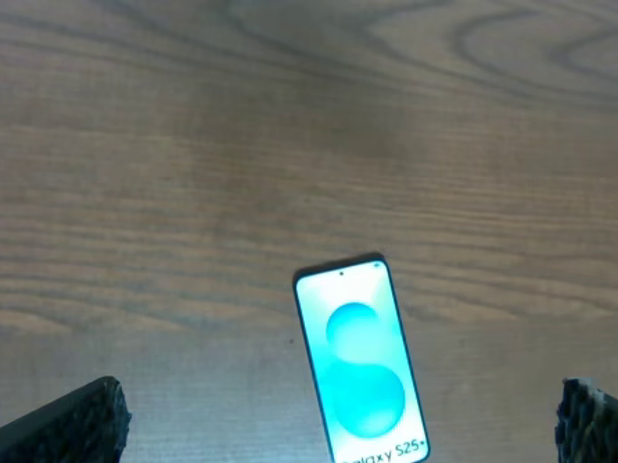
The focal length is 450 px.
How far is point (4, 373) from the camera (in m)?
0.29
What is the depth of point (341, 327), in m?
0.34
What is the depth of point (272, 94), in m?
0.35
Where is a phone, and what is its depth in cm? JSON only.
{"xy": [345, 298], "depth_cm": 33.9}
